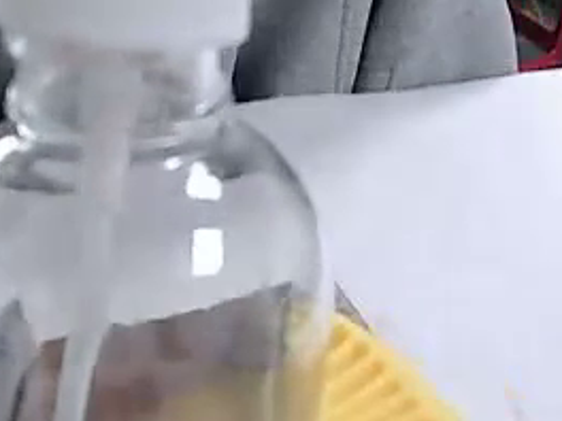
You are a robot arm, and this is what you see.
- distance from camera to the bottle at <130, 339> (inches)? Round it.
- approximately 4 inches
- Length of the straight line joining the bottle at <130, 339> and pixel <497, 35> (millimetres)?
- approximately 436 millimetres
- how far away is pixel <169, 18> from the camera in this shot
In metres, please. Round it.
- approximately 0.10 metres
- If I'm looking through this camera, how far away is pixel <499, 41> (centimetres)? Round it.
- approximately 52 centimetres
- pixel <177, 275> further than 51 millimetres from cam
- yes
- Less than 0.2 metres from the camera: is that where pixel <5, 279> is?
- yes
